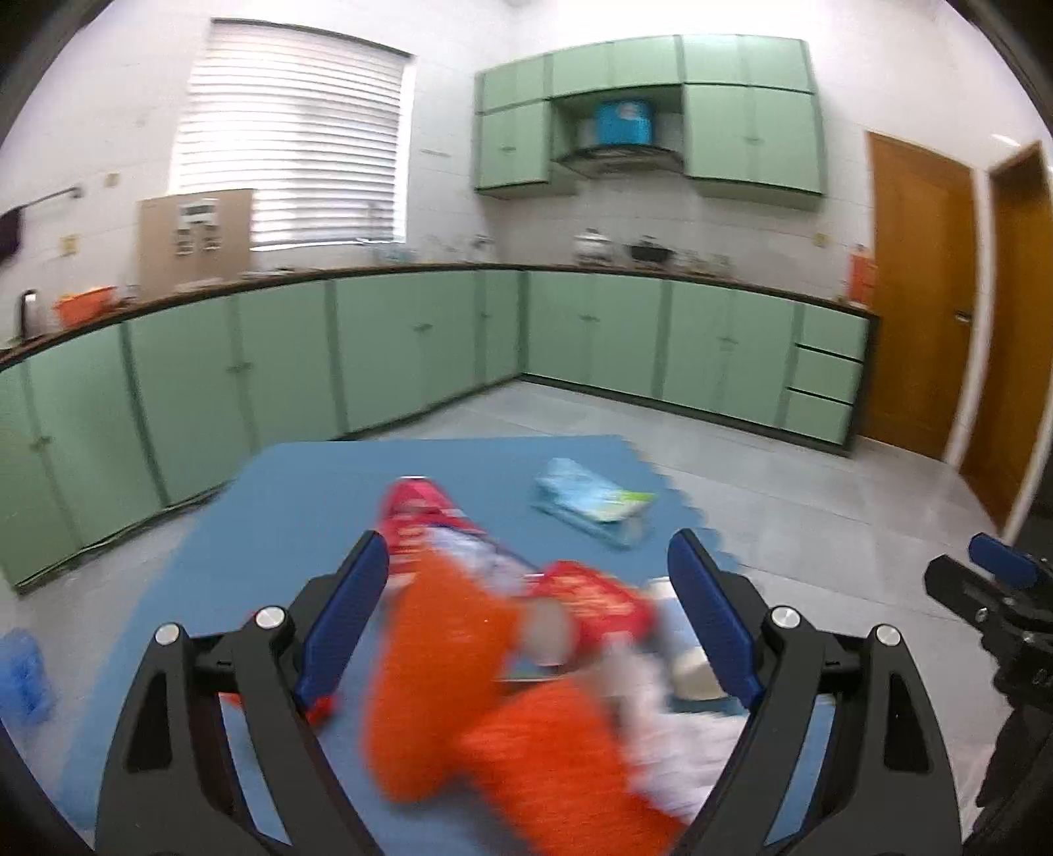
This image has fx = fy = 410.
Query: If a sonar at the camera pinged, whose echo would come back first, the red snack wrapper or the crumpled white tissue?
Result: The crumpled white tissue
Query: Which should a helper touch first if told to work through the objects from right to left in this photo, the crumpled white tissue or the red snack wrapper?
Result: The crumpled white tissue
Query: From the camera's view, a person staring at the light-blue packet @ x=586, y=501 hears 'look at the red snack wrapper'. Which way do they turn, left or right?
Result: Left
Query: If the light-blue packet @ x=586, y=501 and the crumpled white tissue were towed in a line straight toward the camera, would the light-blue packet @ x=586, y=501 be in front?
Result: No
